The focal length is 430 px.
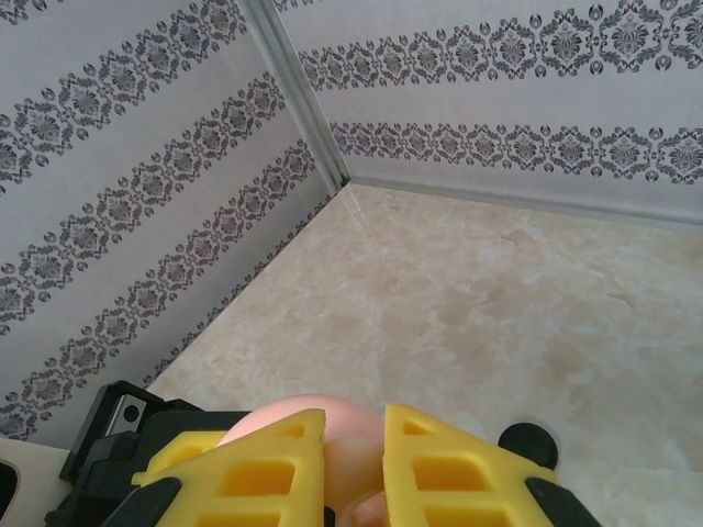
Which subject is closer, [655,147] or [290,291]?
[655,147]

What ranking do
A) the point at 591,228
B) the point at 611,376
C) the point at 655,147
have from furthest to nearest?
1. the point at 591,228
2. the point at 655,147
3. the point at 611,376

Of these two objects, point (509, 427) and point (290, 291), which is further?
point (290, 291)

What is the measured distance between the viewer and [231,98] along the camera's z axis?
0.70 meters

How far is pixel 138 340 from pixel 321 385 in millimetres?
345

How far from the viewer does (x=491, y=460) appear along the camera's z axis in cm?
6.9

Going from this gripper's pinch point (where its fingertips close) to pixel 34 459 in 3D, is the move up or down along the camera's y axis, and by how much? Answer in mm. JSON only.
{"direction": "down", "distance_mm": 25}

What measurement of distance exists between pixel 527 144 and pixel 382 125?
0.25m

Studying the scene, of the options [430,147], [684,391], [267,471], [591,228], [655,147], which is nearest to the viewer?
[267,471]

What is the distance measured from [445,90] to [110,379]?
66.0 centimetres

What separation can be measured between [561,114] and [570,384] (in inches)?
12.51

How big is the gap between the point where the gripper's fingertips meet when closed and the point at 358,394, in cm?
41.4

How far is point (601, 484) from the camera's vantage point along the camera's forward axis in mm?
345

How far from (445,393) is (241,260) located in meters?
0.47

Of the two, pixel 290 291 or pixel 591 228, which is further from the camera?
pixel 290 291

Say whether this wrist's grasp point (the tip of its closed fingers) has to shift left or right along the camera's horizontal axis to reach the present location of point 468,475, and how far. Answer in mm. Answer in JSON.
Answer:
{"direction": "right", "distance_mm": 19}

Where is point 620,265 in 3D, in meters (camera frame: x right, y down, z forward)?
(0.301, -0.003, 0.481)

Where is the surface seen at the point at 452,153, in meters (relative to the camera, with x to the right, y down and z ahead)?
(0.155, -0.178, 0.669)

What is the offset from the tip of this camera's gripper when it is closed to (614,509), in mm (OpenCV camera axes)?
(203, 152, 238)

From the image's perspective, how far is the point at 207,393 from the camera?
58.3cm

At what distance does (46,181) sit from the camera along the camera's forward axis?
549 mm

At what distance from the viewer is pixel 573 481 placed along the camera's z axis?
35.3 centimetres

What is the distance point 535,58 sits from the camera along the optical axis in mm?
490

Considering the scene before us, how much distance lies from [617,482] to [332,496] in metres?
0.36

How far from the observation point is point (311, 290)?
2.141 feet

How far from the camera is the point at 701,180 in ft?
1.54

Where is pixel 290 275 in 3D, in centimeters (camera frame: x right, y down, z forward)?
(-9.9, 1.1, 70.0)
